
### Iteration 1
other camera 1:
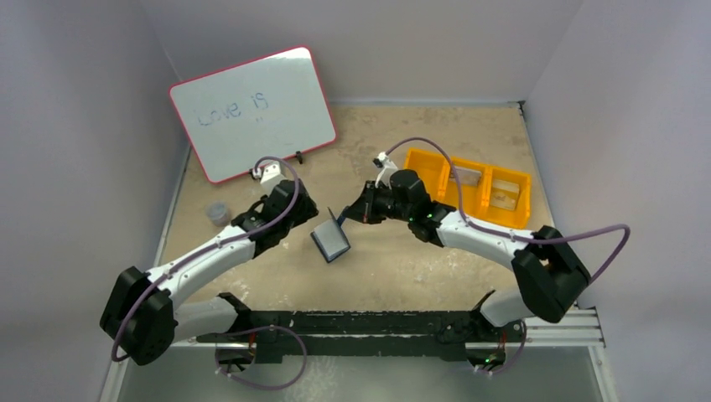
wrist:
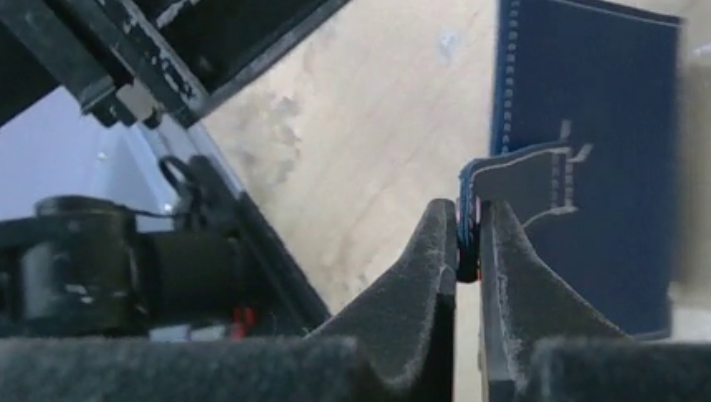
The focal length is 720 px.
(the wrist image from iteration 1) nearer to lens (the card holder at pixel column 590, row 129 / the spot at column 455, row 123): the card holder at pixel column 590, row 129

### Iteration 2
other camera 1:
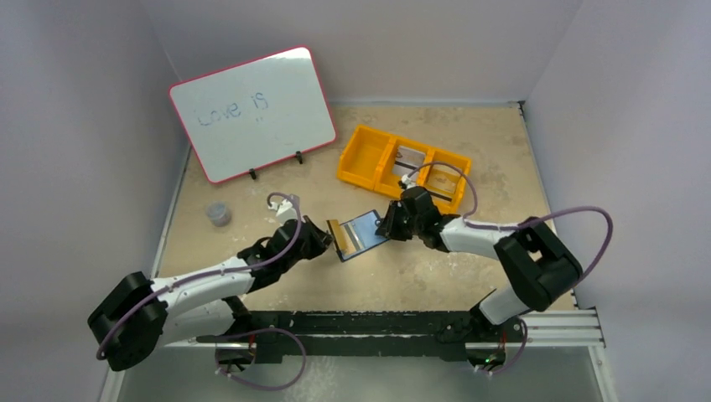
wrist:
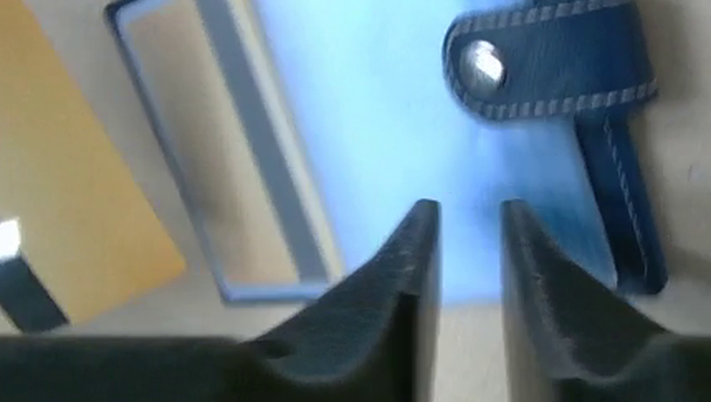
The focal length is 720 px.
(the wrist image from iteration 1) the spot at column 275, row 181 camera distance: 49 centimeters
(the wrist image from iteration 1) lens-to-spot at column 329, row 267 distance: 44 centimeters
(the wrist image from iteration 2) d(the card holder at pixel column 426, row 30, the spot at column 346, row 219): 6 centimeters
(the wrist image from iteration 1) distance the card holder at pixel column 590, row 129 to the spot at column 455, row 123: 15 centimeters
